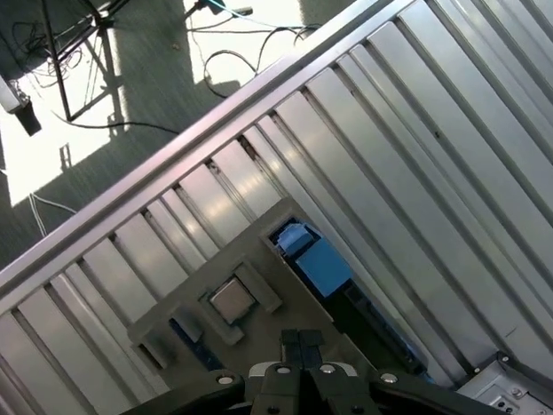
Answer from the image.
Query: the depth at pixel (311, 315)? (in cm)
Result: It's 33.4 cm away.
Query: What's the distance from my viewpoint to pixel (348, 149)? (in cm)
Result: Around 35.5 cm.
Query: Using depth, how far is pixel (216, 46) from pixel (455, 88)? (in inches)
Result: The distance is about 40.4 in.
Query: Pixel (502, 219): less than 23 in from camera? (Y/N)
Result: Y.
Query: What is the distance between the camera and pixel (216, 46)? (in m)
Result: The camera is 1.204 m from pixel (216, 46).
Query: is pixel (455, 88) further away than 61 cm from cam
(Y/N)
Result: N.
